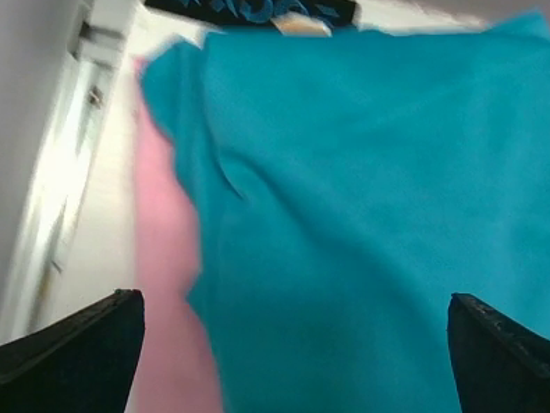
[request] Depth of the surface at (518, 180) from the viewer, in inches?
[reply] 10.0 inches
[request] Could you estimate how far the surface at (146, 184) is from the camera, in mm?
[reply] 276 millimeters
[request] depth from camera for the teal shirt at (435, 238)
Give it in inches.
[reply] 9.7 inches
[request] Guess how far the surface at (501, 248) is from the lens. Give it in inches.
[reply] 9.8 inches
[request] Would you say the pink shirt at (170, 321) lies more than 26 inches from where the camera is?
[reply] No
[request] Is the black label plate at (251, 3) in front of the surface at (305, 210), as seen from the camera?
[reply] No
